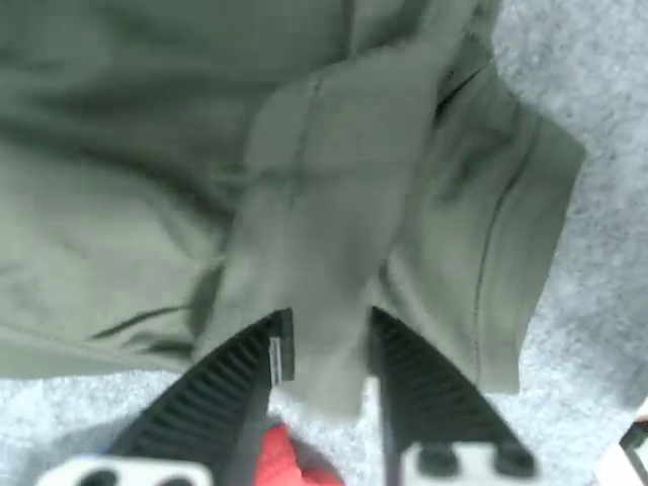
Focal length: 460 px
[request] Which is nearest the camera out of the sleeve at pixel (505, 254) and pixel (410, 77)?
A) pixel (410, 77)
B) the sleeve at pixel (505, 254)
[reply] A
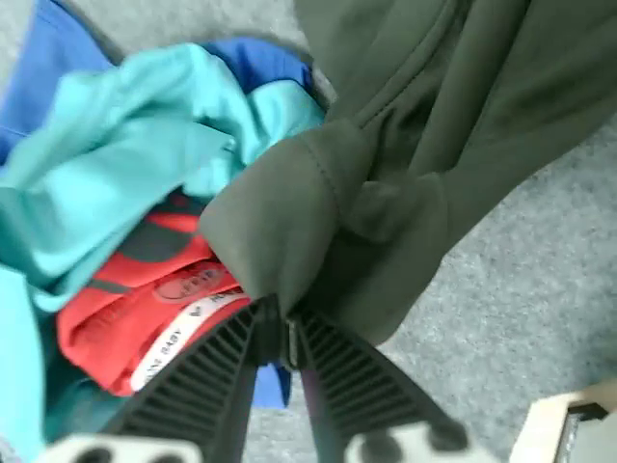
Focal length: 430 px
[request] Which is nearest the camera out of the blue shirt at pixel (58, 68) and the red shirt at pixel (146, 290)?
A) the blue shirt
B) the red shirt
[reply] B
